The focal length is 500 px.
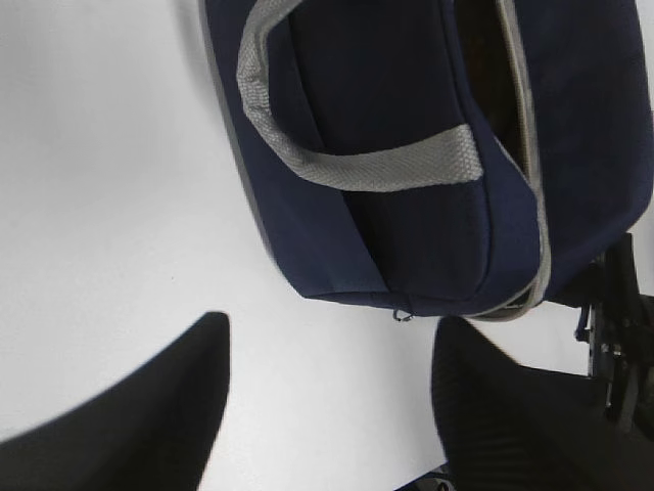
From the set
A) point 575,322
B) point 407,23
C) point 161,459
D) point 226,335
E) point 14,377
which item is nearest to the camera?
point 161,459

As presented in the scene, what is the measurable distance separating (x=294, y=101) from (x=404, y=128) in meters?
0.067

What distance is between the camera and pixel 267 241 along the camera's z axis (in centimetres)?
36.2

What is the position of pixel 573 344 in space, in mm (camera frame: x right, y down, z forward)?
(227, 106, 467)

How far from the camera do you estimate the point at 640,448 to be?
68mm

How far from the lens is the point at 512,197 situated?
171mm

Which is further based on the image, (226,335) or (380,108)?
(380,108)

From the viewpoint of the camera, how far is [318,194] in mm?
254

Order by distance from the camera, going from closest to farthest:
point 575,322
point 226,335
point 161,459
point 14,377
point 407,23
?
point 161,459 < point 226,335 < point 407,23 < point 14,377 < point 575,322

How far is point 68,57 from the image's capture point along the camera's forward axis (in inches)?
13.14

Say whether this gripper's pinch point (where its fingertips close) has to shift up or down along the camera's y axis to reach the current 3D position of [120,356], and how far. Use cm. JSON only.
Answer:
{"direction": "down", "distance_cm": 5.3}

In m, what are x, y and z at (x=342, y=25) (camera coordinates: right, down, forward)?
(0.006, -0.076, 0.188)

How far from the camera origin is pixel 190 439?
0.295 ft

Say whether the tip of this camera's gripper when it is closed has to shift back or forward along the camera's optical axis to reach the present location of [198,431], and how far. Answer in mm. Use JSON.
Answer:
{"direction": "back", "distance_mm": 25}

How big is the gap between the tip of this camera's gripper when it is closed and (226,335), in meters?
0.027

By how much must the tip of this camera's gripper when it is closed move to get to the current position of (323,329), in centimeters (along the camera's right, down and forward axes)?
(-0.5, 4.6, 26.8)

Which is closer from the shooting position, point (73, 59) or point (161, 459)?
point (161, 459)

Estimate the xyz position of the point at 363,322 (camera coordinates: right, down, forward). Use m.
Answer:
(0.029, 0.075, 0.401)

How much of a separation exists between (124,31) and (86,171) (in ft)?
0.327

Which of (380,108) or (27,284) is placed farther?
(27,284)

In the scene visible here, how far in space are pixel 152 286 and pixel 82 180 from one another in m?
0.084

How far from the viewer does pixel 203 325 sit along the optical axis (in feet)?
0.349

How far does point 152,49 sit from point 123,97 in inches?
1.59

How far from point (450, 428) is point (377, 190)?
10.4 centimetres

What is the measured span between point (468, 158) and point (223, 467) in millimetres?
301

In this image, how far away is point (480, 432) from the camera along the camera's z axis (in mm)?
91

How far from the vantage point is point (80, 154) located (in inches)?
13.13
